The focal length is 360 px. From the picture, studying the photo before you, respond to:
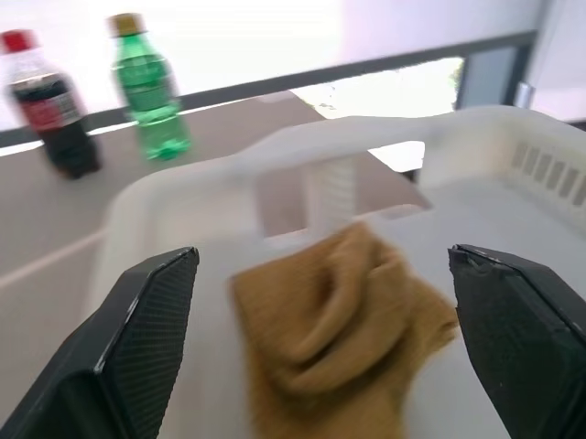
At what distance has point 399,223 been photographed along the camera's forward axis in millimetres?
242

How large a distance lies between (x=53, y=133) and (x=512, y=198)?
0.45 metres

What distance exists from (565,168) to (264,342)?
0.715 feet

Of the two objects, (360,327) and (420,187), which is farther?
(420,187)

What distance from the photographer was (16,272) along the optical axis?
1.059 feet

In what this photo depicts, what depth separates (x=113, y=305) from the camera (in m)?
0.07

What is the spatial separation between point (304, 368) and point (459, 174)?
19.7cm

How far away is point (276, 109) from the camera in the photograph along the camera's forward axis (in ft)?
1.82

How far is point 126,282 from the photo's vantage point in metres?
0.07

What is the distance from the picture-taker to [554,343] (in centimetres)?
6.1

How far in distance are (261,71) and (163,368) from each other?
2.509ft

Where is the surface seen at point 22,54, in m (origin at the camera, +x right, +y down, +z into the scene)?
(-0.273, -0.170, 0.367)

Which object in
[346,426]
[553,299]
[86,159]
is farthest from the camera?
[86,159]

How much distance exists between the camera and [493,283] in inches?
3.03

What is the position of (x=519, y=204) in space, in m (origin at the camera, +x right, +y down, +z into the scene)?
(0.158, -0.010, 0.243)

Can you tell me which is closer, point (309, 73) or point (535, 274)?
point (535, 274)

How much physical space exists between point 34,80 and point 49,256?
0.20 m

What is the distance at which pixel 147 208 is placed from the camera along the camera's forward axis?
195 mm

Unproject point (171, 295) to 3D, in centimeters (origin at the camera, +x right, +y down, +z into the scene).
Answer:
(-2.6, 1.8, 8.2)

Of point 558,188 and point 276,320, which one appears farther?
point 558,188

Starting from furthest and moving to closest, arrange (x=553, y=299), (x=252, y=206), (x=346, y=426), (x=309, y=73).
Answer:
1. (x=309, y=73)
2. (x=252, y=206)
3. (x=346, y=426)
4. (x=553, y=299)

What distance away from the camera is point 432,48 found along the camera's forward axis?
2.816 ft

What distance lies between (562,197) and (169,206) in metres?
0.25
